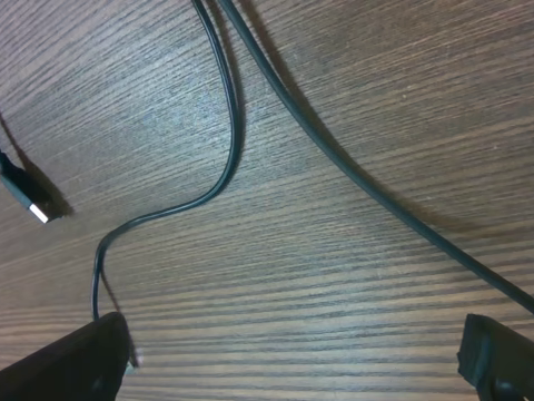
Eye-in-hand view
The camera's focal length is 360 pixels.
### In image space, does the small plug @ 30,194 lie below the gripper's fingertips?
No

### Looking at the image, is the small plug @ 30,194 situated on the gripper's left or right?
Left

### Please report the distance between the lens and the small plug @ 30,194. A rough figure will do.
208 mm

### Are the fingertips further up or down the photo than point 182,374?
Up

